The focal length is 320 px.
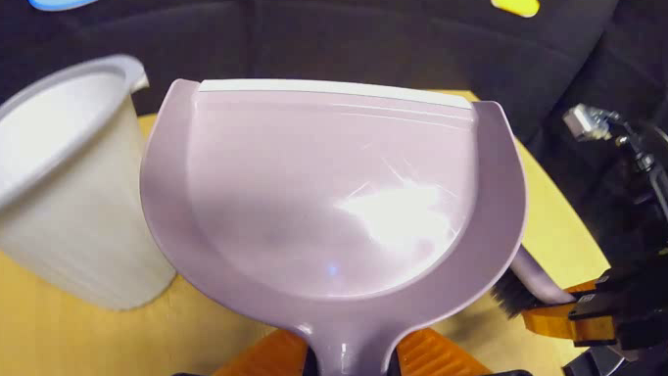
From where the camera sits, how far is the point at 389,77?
19.95 inches

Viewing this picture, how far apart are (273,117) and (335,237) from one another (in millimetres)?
82

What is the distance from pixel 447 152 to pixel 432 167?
0.015 metres

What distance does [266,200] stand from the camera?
16.0 centimetres

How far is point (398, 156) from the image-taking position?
17.1cm

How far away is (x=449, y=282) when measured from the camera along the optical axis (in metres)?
0.138

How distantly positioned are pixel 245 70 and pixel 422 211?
15.83 inches

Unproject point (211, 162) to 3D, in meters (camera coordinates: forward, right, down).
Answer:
(0.162, -0.068, -0.017)

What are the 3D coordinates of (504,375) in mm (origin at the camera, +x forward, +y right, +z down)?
(68, 51, 64)

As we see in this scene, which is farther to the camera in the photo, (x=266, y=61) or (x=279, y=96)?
(x=266, y=61)

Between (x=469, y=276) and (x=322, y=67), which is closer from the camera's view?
(x=469, y=276)

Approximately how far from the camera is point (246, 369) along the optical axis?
0.088 m

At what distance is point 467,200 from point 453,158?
2.9 cm

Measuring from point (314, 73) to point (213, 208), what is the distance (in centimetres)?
38.7

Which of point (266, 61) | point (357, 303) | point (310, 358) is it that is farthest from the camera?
point (266, 61)

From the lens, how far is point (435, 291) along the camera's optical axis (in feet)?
0.448

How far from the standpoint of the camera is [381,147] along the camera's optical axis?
6.74 inches

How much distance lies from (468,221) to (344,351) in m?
0.105

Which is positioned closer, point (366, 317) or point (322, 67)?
point (366, 317)

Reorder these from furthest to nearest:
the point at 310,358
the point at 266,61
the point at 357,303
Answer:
the point at 266,61
the point at 357,303
the point at 310,358

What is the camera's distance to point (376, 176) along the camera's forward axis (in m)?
0.168

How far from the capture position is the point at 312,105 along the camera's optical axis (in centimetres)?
17.1

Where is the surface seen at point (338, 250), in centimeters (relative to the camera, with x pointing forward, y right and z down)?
(15.5, 0.2, 3.6)
